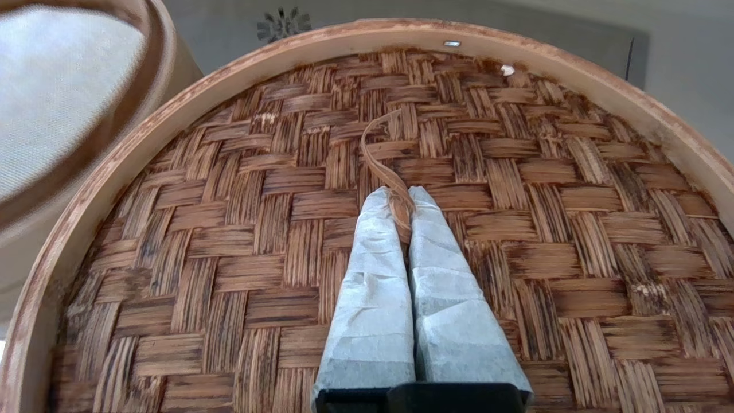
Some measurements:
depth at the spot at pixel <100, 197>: 0.157 meters
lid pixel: <515, 201>
